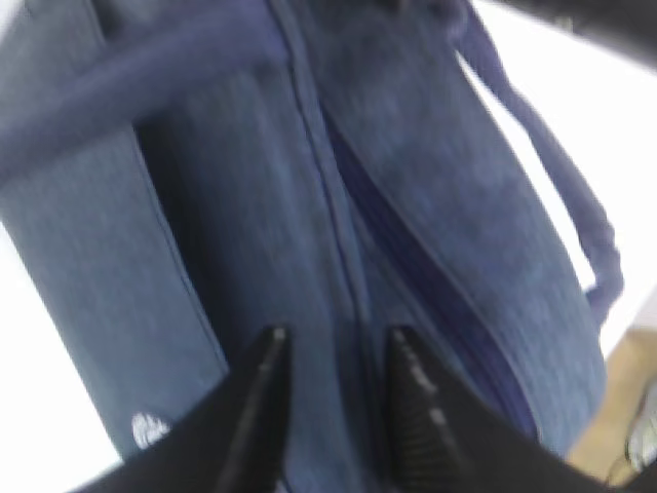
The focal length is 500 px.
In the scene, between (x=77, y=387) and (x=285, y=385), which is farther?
(x=77, y=387)

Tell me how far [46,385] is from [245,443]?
240 mm

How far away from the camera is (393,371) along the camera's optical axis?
0.338 feet

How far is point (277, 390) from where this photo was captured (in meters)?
0.10

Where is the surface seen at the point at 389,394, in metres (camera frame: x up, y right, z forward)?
(-0.035, 0.013, 0.108)

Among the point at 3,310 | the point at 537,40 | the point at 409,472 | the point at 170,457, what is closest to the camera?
the point at 170,457

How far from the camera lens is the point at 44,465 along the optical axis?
26.3 centimetres

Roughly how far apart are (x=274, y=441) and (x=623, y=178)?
494mm

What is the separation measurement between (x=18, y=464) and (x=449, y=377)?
26.1 centimetres

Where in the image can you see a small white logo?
(149, 429)

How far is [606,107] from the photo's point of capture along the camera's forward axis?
0.47m

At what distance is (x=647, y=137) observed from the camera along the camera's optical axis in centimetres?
50.4

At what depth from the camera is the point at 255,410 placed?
0.265ft

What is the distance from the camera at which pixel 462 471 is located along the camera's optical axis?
0.07 metres

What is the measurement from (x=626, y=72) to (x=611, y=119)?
0.180ft

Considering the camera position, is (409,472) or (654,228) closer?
(409,472)

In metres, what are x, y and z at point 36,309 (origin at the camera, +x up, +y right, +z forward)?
(-0.041, -0.151, 0.263)

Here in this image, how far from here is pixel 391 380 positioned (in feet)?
0.35
